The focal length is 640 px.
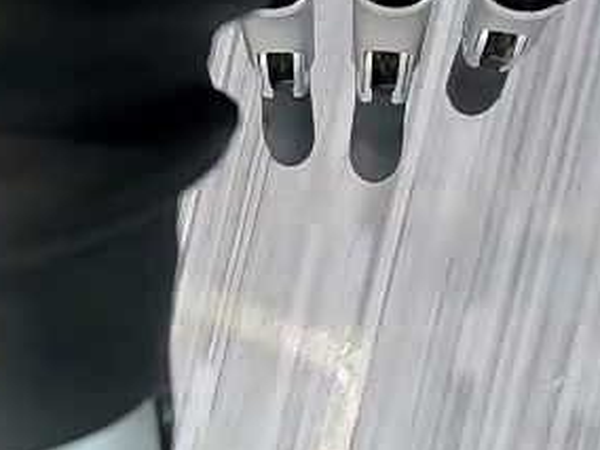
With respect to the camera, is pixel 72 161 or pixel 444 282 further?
pixel 444 282

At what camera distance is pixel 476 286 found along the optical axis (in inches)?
23.88

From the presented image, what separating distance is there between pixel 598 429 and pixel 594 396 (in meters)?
0.027

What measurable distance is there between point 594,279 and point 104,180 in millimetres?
568

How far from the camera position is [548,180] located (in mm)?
573

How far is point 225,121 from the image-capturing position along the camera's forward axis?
0.064 meters

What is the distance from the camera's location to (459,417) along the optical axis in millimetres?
611

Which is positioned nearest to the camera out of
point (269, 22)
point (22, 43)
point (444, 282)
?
point (22, 43)

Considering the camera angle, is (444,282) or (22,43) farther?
(444,282)

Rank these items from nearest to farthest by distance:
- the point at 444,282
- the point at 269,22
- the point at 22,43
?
the point at 22,43, the point at 269,22, the point at 444,282

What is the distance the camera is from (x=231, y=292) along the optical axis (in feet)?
2.534

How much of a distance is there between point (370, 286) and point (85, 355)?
2.037ft

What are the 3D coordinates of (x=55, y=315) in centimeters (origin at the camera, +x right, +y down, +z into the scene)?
(-2.0, 0.8, 5.6)

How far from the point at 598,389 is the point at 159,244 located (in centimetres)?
56.9

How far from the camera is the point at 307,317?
27.95 inches

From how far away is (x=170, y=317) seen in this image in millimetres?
69

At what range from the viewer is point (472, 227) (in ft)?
2.005

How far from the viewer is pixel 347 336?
682 mm

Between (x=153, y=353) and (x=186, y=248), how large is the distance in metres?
0.765

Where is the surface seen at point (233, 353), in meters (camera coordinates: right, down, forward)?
(-0.077, 0.150, 0.767)

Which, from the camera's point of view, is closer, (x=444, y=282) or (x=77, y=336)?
(x=77, y=336)

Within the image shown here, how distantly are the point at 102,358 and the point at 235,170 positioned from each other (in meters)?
0.729

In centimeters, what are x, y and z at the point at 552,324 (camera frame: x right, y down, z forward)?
(22.4, 8.8, 56.7)
